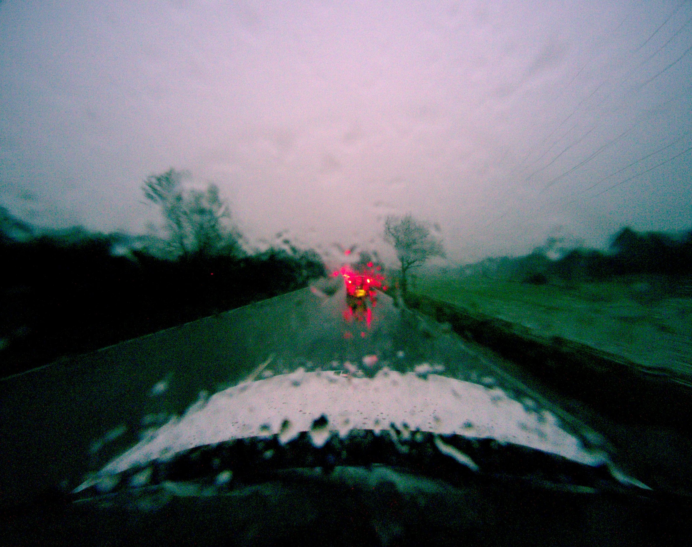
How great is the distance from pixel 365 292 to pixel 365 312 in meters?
1.15

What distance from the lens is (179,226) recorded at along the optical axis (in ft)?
78.2

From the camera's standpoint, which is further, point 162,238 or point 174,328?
point 162,238

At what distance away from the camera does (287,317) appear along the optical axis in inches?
354

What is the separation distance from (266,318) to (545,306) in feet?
115

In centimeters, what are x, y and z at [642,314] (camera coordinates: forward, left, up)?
(2599, -2931, -423)

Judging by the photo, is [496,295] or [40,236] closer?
[40,236]

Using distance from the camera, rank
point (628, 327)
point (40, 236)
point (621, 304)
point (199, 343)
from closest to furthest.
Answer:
point (199, 343)
point (40, 236)
point (628, 327)
point (621, 304)

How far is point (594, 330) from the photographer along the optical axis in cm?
1890

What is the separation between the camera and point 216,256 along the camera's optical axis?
76.3 feet

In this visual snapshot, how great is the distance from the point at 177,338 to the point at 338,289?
9854 millimetres

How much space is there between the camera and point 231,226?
24527 mm

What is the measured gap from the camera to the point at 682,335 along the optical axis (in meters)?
17.6

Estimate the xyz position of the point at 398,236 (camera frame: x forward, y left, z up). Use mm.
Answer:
(30533, -5666, 4123)

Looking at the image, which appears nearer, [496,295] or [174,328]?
[174,328]

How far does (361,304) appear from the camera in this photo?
612 inches

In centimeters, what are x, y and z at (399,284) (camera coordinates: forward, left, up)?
(3255, -609, -155)

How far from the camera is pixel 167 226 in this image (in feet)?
77.8

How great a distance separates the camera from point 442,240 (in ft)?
105

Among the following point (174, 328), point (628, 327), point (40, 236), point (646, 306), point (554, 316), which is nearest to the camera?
point (174, 328)

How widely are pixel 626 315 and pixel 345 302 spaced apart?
29.0 metres

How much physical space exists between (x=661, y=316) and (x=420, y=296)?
93.9 ft

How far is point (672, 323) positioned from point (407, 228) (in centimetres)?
2409
